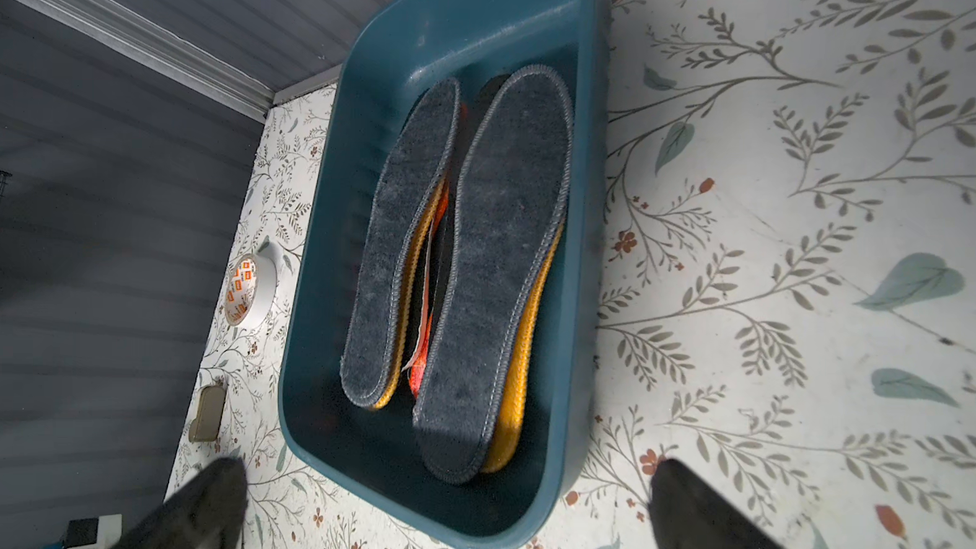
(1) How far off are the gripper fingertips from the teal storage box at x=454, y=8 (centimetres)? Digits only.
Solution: 33.7
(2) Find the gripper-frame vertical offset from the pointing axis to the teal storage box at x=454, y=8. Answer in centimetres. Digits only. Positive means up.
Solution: 9.7
